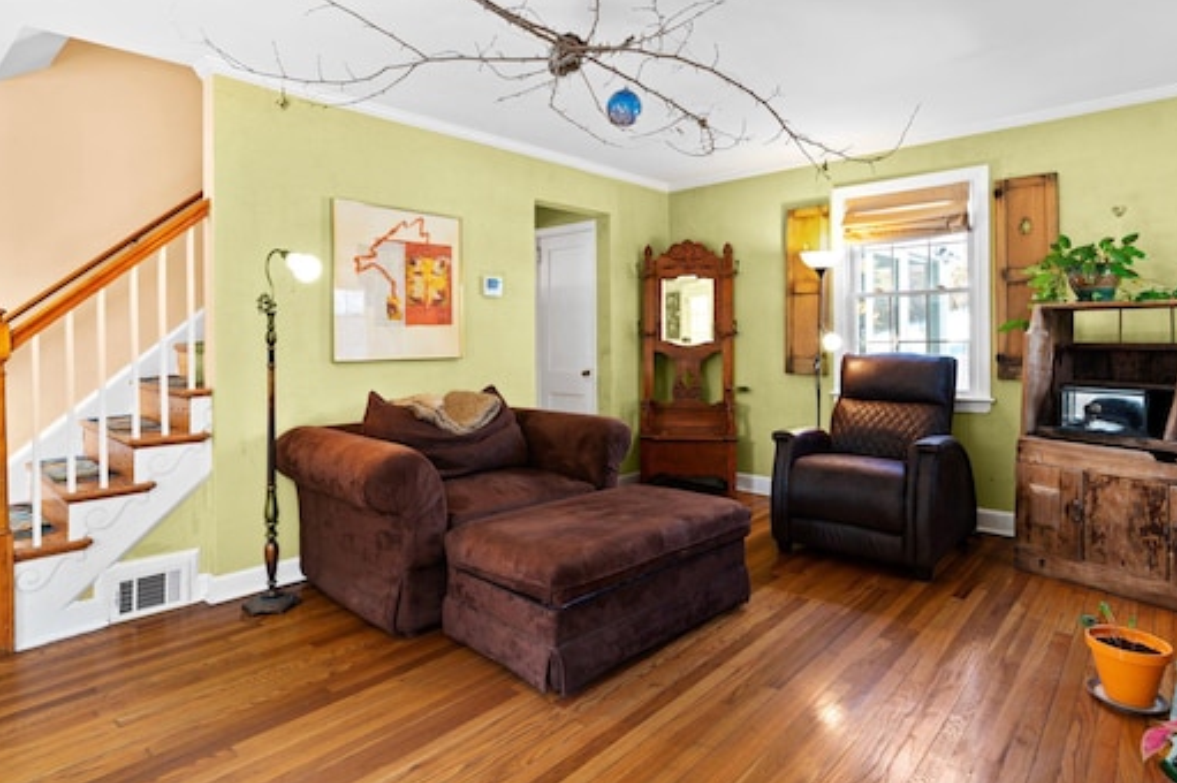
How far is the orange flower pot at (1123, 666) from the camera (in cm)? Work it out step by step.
Edge pixels: (1088, 651), (1174, 652)
Physical span ≈ 26.2 cm
Apparent span = √((1174 - 1088)² + (652 - 651)²) = 86 px
Focal length ≈ 690 px
Depth = focal length × physical span / apparent span = 690 × 26.2 / 86 = 210.2 cm
